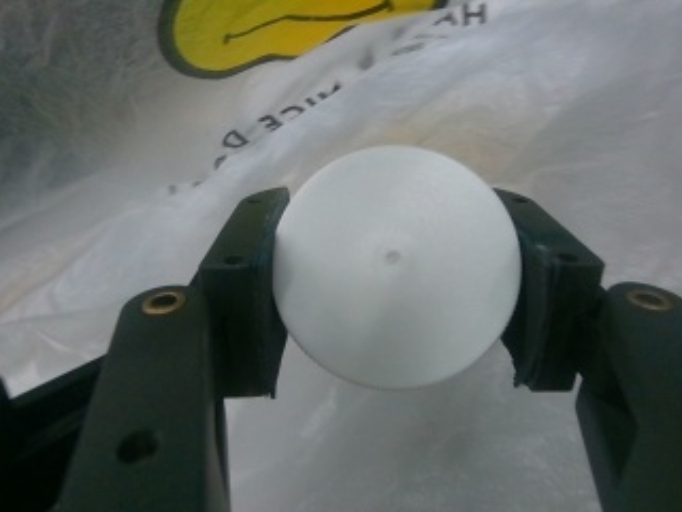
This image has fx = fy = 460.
Which is at a greater distance from the camera, the surface at <84, 400> or the bag at pixel <597, 129>?
The bag at pixel <597, 129>.

Distance from the surface at <521, 474> to the surface at <614, 459>?
6.7 cm.

I need to know: is the surface at <523, 368> over 6 cm from the camera? (Y/N)
Y.

Depth of the surface at <521, 474> from the viewer?
12.8 cm.

